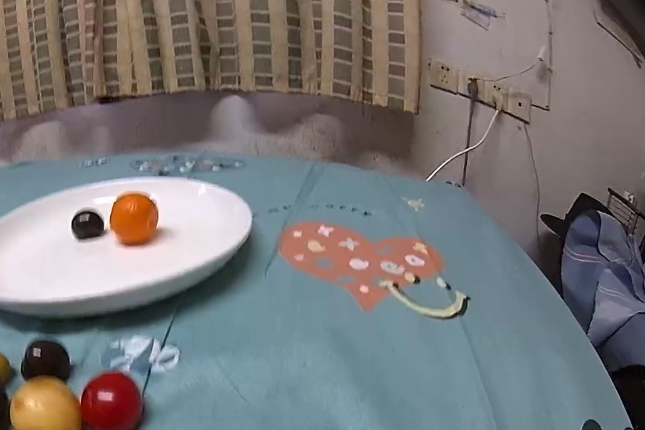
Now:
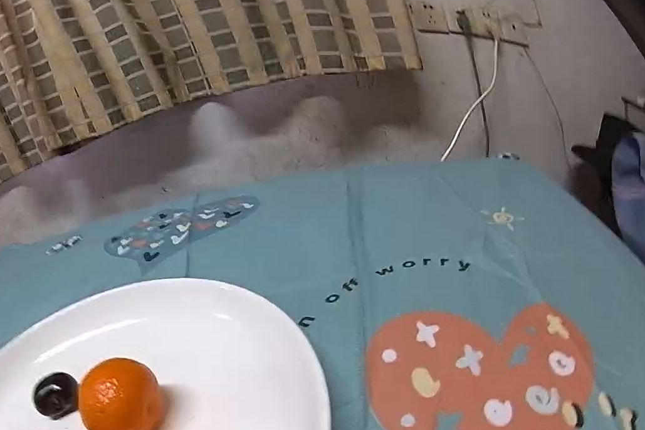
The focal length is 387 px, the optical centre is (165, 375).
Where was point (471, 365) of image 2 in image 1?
[348, 246]
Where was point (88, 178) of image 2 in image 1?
[115, 130]
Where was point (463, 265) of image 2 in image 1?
[366, 213]
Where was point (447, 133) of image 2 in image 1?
[429, 172]
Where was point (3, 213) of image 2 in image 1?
[32, 140]
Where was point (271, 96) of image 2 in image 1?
[289, 104]
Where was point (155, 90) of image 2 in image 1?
[195, 73]
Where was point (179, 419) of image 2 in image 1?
[164, 239]
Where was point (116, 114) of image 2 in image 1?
[158, 83]
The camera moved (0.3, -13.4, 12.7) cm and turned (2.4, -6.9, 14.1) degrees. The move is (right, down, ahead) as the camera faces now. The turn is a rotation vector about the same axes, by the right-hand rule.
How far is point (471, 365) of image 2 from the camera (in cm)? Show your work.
Match in image 1: (348, 246)
Lens distortion: too large to triangulate
Depth: about 15.5 cm
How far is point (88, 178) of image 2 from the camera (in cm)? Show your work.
Match in image 1: (115, 130)
Lens distortion: too large to triangulate
Depth: about 91.2 cm
